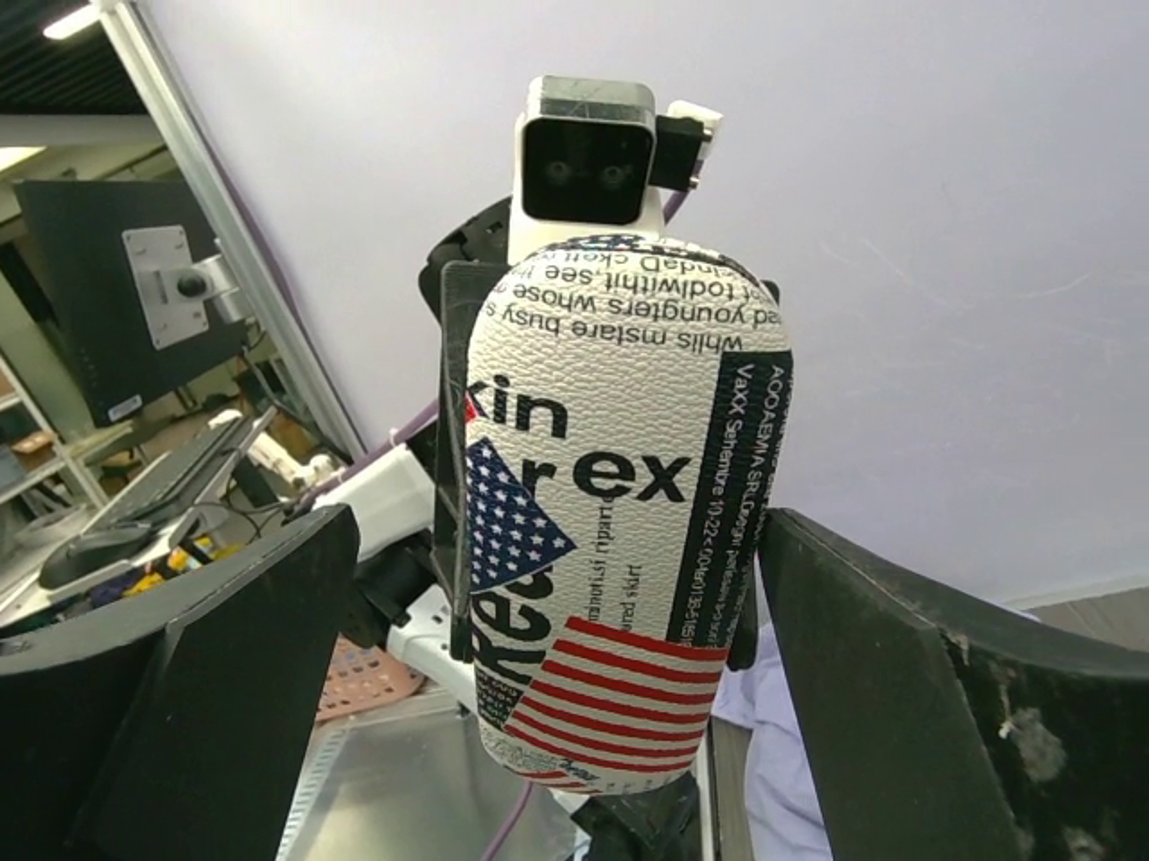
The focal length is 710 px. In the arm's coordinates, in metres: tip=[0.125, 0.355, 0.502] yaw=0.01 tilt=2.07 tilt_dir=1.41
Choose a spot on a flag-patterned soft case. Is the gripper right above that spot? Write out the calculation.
Flag-patterned soft case: pixel (629, 357)
Where the gripper would land: (554, 522)
Gap right in the image ≈ 0.025 m
Gap up in the image ≈ -0.013 m (measured parallel to the ground, though from here the point appears above the landing spot)
Image right, in the arm's axes = (cos(yaw), sin(yaw)) = (cos(0.01), sin(0.01)) = (1.000, 0.010)
Image up, in the arm's axes = (-sin(yaw), cos(yaw)) = (-0.010, 1.000)
Move = gap right × image right + gap up × image up = 0.025 × (1.000, 0.010) + (-0.013) × (-0.010, 1.000) = (0.025, -0.013) m
New position = tip + move = (0.125, 0.355) + (0.025, -0.013) = (0.150, 0.342) m
Distance to move = √(0.025² + (-0.013)²) = 0.028 m
Lined up (within 0.02 m)? 0.028 ≥ 0.02, so no
